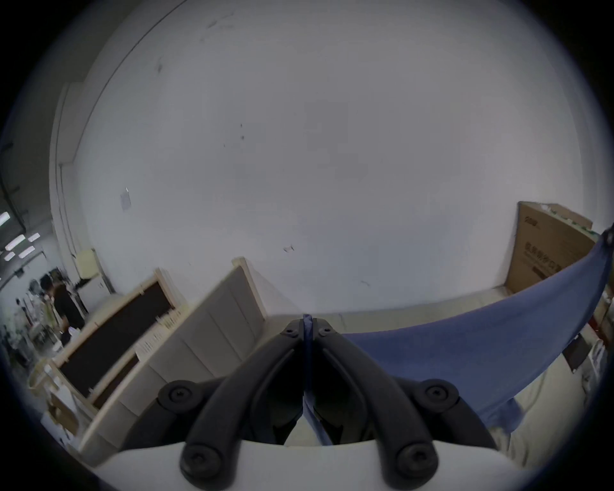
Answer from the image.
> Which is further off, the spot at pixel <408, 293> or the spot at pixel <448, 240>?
The spot at pixel <408, 293>
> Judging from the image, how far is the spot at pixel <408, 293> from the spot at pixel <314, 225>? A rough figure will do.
About 23 inches
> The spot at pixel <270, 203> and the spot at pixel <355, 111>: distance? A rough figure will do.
About 21 inches
